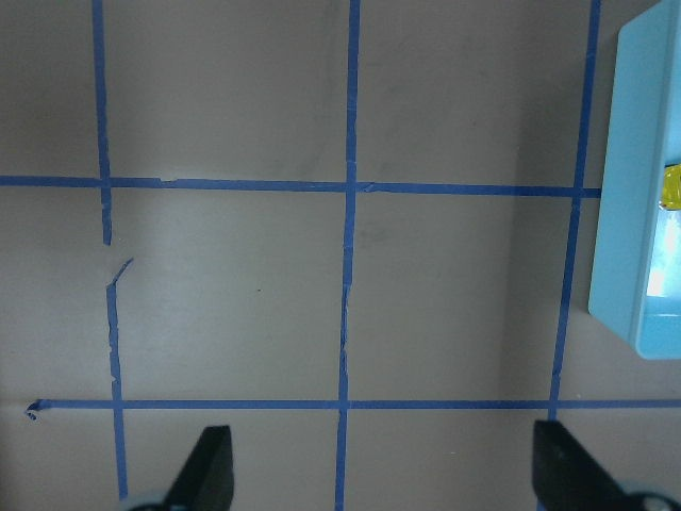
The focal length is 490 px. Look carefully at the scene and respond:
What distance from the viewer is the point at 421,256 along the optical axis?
522mm

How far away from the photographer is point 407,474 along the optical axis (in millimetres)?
569

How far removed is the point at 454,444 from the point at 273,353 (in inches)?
9.10

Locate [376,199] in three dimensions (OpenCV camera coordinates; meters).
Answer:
(0.034, -0.058, 0.509)

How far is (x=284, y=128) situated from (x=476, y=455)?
420mm

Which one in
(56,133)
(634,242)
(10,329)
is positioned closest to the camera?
(634,242)

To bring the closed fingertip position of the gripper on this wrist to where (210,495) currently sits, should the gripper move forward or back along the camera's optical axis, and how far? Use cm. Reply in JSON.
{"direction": "back", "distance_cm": 3.9}

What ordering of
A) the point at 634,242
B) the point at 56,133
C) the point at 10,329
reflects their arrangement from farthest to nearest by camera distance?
the point at 10,329
the point at 56,133
the point at 634,242

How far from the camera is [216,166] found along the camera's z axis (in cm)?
49.7

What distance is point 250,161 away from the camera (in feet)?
1.633

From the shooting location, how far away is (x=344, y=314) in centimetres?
53.1

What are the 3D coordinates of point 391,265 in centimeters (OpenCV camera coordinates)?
(5.1, 1.1, 52.3)

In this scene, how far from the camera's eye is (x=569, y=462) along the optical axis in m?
0.121

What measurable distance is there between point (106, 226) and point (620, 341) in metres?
0.564

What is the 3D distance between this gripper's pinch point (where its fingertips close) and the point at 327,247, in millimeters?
364

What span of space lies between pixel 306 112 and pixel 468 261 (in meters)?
0.227

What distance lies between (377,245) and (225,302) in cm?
17.2

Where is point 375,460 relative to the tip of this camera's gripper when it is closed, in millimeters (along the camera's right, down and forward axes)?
(25, 176, 403)

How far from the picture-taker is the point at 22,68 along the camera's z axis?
473 millimetres

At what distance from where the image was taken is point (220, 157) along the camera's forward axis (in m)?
0.496

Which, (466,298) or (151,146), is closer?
(151,146)

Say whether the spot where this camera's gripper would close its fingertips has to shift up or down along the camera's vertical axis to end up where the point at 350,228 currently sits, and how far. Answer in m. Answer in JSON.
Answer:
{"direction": "up", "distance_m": 0.086}

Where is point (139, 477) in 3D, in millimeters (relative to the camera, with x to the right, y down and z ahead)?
(-229, 251, 557)

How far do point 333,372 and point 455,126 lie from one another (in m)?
0.289

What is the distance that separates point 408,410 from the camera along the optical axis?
55.4 centimetres

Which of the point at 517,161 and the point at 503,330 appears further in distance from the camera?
the point at 503,330

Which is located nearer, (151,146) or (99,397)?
(151,146)
